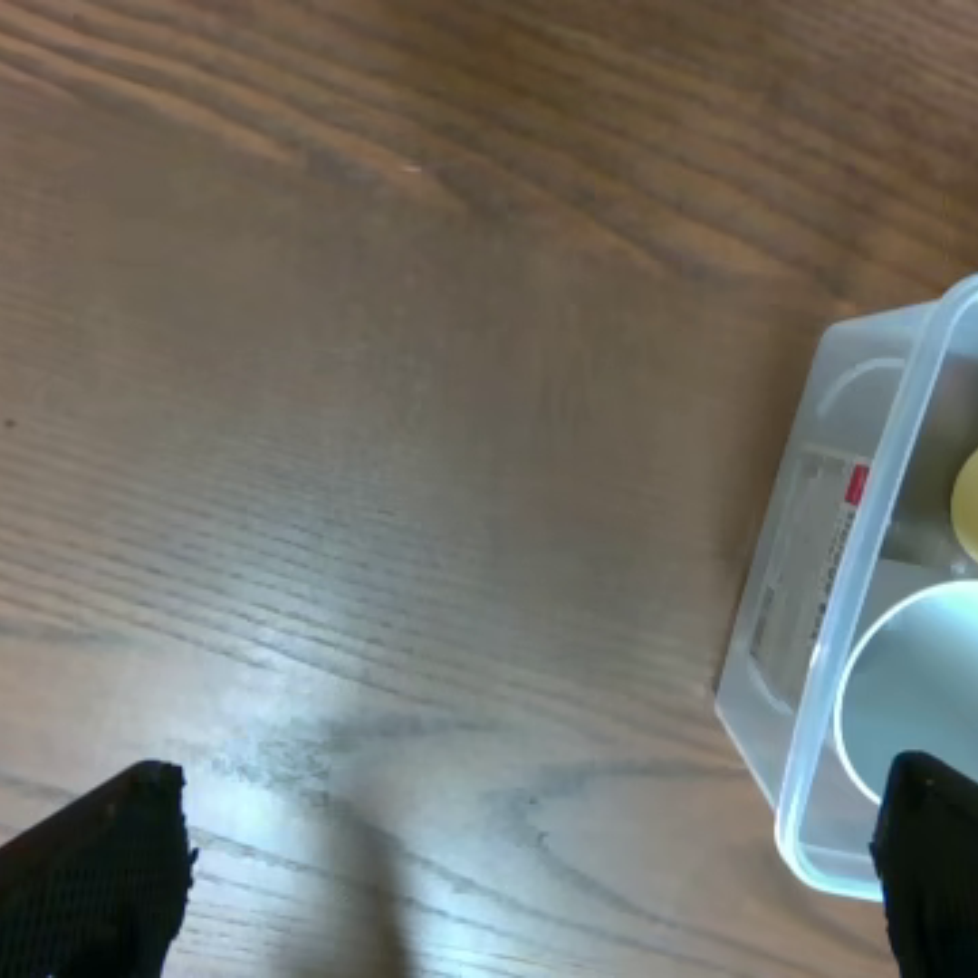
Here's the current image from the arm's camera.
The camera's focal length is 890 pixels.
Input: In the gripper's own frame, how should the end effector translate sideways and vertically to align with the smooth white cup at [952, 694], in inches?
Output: 5.9 inches to the right; 4.8 inches down
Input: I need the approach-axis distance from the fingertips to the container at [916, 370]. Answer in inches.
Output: about 6.2 inches
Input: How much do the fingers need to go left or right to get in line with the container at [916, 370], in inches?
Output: 4.3 inches to the right
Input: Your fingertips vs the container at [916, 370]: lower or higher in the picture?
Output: lower
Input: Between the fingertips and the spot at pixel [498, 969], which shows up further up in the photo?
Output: the fingertips
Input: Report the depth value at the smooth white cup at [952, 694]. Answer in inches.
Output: about 11.8 inches
